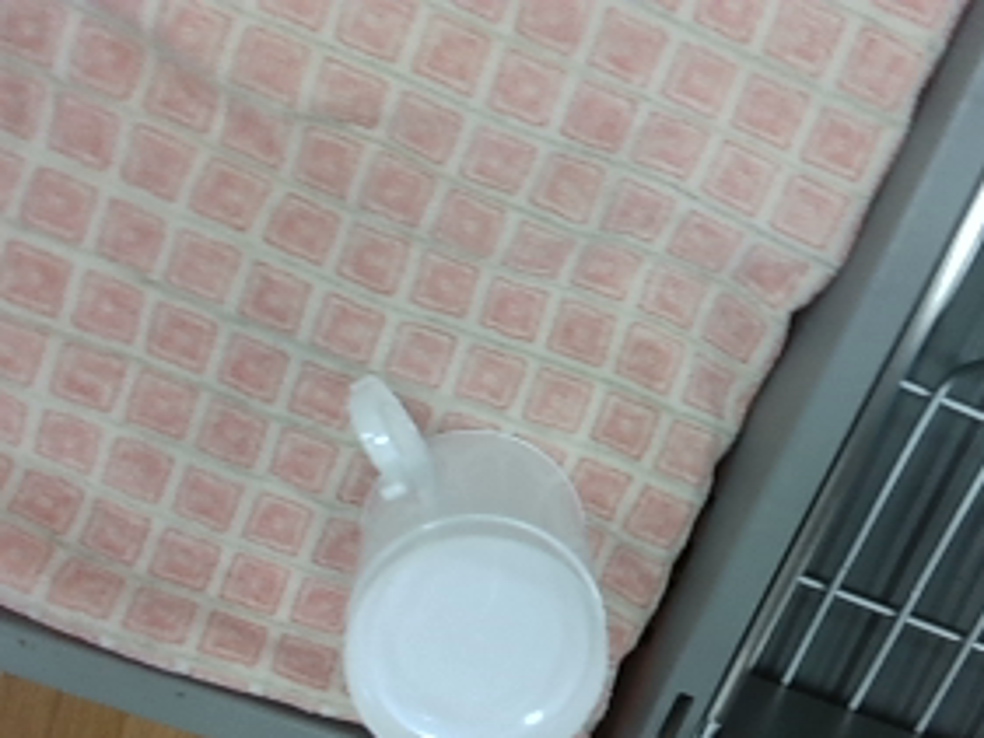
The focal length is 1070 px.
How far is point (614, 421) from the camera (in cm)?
33.3
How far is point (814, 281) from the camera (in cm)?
31.8
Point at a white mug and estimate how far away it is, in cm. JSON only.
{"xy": [477, 627], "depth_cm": 27.0}
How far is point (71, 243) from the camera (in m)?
0.31
